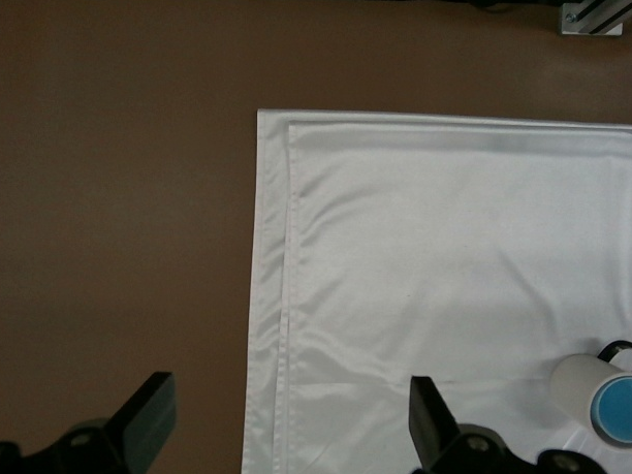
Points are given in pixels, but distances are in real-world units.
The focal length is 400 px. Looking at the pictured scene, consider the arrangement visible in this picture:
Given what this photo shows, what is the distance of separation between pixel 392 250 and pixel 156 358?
1.168 feet

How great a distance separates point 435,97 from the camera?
539mm

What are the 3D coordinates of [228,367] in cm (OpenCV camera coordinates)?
(-12.0, 17.8, 54.5)

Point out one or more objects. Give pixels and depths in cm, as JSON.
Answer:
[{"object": "mug", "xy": [574, 389], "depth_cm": 49.3}, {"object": "cloth", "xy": [429, 250], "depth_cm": 54.1}]

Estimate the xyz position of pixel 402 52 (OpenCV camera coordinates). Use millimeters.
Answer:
(116, -249, 539)

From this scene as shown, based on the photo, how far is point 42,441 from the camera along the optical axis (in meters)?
0.55

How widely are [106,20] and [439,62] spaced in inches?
17.81

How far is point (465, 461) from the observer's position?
0.316ft

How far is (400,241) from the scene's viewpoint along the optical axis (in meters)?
0.54

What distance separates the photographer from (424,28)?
1.766 feet

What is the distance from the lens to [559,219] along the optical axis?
0.54 metres

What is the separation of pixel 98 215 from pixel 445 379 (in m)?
0.53

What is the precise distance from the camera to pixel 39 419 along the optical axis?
54.7cm

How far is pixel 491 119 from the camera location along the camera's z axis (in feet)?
1.76

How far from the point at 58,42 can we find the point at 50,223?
245 millimetres
